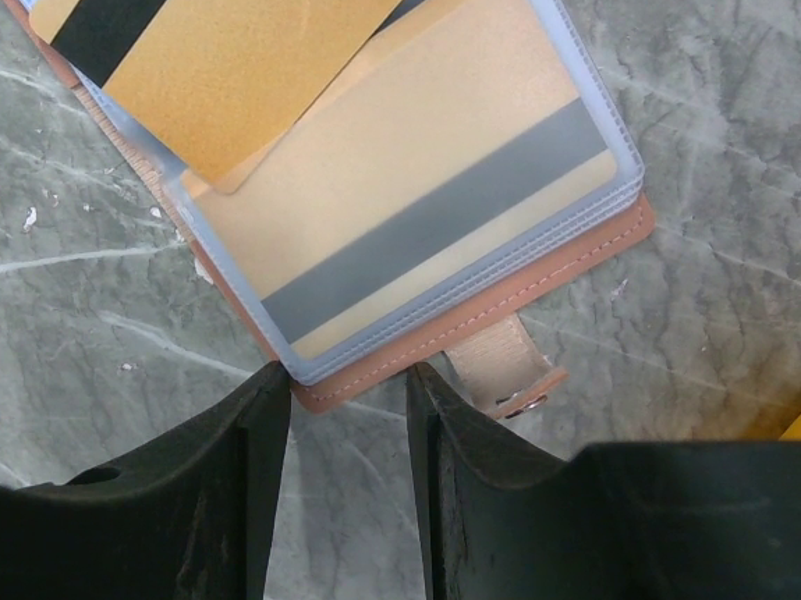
> The thin credit card at pixel 216,60 — how far ahead of the fingertips along the approach axis?
2.9 cm in the pointing direction.
> The thin credit card at pixel 216,60 sideways from the fingers: how far?
From here, 2.9 cm to the left.
> Looking at the image, is the strap at pixel 507,377 situated on the gripper's left or right?
Right, no doubt.
